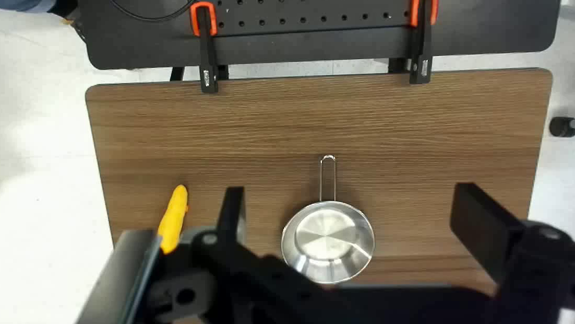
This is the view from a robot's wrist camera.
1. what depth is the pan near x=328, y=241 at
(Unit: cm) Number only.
57.0
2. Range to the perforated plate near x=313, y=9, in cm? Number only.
46.5
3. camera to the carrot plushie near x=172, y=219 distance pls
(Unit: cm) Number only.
51.6
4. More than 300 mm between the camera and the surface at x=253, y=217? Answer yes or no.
yes
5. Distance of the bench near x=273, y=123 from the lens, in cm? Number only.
52.7
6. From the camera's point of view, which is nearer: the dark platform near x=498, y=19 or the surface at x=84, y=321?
surface at x=84, y=321
